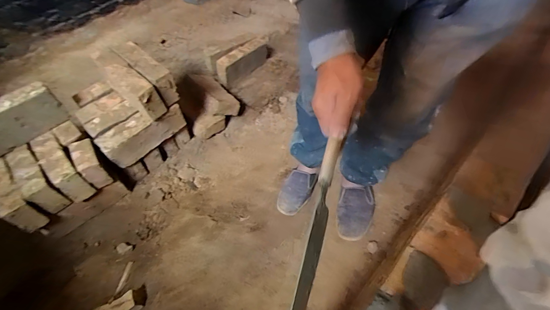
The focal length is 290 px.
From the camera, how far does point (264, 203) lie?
976mm

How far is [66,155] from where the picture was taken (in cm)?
78.8

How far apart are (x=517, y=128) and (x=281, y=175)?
2.189 feet

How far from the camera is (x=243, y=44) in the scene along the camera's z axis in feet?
4.21

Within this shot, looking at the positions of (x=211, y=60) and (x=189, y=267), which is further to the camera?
(x=211, y=60)

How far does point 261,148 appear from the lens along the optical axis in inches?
44.36

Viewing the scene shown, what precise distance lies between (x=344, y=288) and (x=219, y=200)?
474 millimetres

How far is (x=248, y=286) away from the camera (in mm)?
793

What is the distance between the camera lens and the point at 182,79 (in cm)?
115.7

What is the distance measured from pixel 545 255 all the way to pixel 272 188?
837mm

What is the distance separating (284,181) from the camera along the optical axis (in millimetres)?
1026

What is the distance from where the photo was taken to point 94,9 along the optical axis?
5.190 feet

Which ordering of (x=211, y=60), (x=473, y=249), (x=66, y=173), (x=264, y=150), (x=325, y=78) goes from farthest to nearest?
(x=211, y=60), (x=264, y=150), (x=66, y=173), (x=473, y=249), (x=325, y=78)

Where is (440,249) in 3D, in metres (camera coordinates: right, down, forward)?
(0.284, 0.161, 0.498)

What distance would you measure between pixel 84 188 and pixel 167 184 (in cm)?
23.9

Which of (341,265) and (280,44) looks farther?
(280,44)

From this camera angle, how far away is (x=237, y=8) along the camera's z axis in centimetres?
177.8

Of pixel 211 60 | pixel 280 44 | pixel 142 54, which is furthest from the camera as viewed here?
pixel 280 44

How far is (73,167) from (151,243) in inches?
11.96

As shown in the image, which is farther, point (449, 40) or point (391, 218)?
point (391, 218)

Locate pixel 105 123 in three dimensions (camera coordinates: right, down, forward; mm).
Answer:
(-501, -93, 858)

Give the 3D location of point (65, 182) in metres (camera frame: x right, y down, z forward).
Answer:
(-0.542, 0.072, 0.751)

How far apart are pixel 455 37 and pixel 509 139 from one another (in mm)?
319
